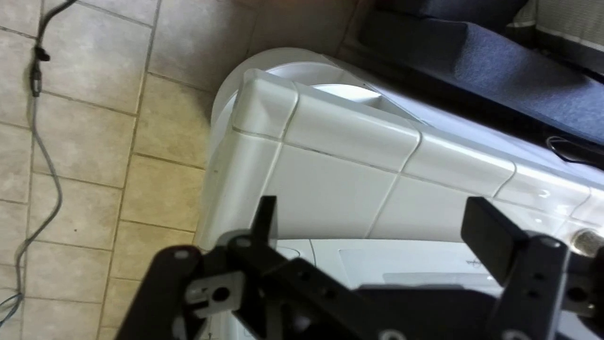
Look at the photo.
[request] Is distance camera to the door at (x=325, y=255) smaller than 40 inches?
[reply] Yes
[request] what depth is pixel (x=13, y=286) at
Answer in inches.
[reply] Around 53.5 inches
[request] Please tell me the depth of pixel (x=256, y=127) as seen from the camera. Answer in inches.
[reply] Around 13.9 inches
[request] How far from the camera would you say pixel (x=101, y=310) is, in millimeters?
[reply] Around 1496 millimeters
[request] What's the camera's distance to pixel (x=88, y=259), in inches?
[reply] Around 53.8 inches
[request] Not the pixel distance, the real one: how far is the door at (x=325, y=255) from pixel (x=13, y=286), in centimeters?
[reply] Around 155.3 centimeters
